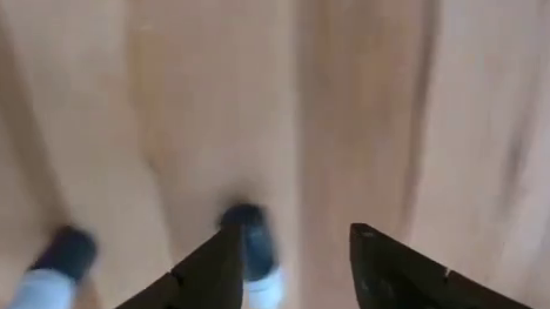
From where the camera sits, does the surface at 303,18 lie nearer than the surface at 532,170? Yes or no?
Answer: Yes.
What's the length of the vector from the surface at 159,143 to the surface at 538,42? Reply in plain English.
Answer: ~12.9cm
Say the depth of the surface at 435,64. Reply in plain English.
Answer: The surface at 435,64 sits about 12.6cm away.
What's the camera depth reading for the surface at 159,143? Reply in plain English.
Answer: Maybe 13.4cm.
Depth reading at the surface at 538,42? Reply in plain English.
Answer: Around 12.4cm.
